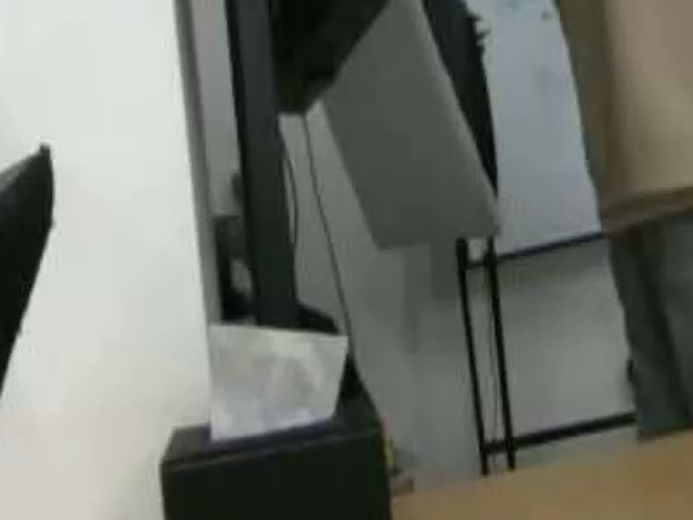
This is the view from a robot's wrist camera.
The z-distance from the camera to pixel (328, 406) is 79 cm.
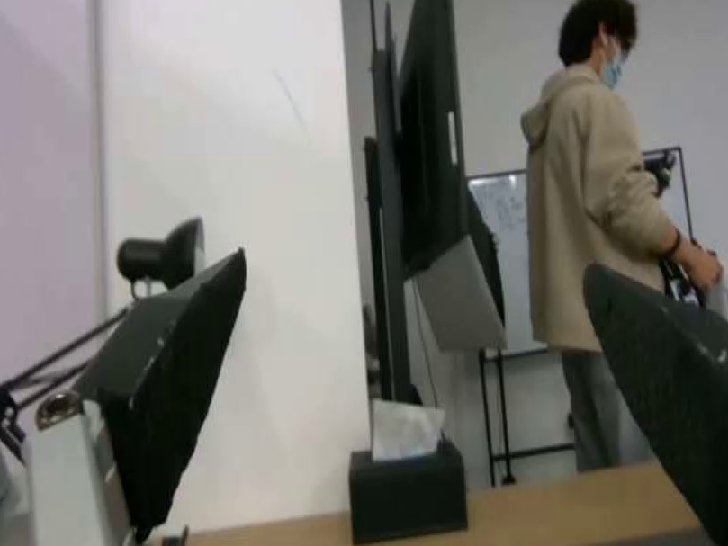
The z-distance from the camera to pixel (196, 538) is 87 cm.
